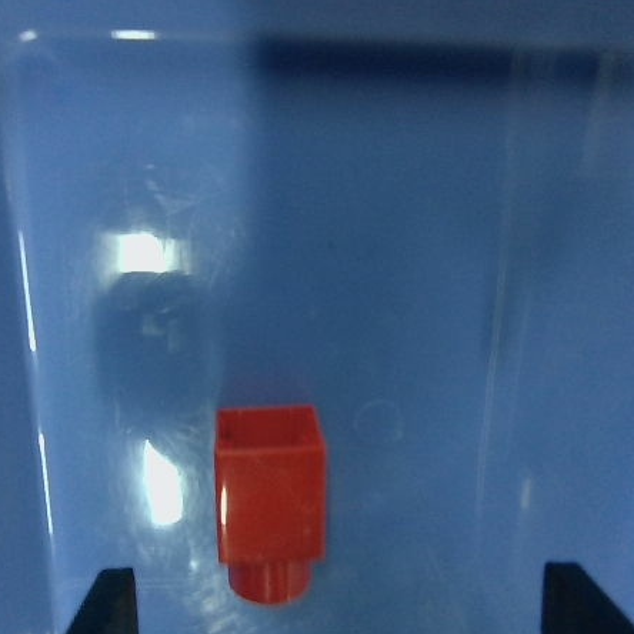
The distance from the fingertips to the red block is 40 mm.
